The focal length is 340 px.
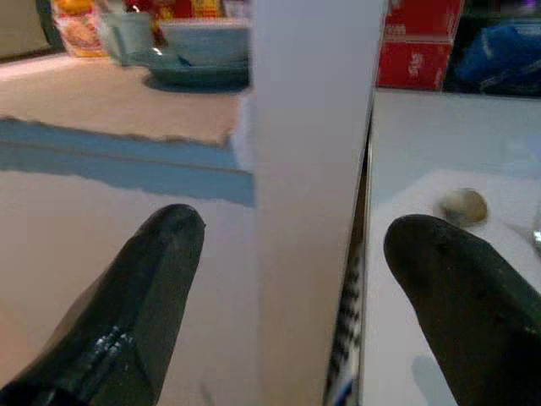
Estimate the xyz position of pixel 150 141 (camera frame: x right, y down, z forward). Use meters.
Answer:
(-0.097, -0.046, 0.276)

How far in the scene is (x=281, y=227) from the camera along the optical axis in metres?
0.30

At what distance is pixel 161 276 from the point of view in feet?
0.23

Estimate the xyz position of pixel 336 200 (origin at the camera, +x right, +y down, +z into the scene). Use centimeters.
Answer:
(5.0, 0.1, 26.7)

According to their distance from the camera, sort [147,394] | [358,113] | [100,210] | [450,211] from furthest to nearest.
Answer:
[100,210] → [450,211] → [358,113] → [147,394]

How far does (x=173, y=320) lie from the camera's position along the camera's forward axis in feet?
0.25

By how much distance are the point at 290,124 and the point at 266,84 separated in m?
0.03

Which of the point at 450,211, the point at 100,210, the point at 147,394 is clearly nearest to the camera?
the point at 147,394

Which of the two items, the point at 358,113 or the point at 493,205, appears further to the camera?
the point at 493,205

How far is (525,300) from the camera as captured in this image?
0.201ft

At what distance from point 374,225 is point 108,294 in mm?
252

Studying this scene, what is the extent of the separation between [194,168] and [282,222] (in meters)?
0.09

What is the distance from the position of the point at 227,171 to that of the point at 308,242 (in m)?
0.09

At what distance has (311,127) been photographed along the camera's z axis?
24.1 centimetres

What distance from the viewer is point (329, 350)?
1.217 feet

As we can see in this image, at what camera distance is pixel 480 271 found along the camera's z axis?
2.68 inches

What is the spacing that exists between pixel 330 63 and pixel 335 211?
112mm

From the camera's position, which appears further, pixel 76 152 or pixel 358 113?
pixel 76 152

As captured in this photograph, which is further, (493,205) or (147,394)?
(493,205)

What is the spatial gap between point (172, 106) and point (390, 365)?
0.924 ft

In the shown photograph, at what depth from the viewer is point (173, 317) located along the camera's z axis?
7.6 cm

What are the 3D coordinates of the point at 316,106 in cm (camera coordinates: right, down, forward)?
(3.1, -6.3, 23.2)

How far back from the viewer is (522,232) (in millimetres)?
269
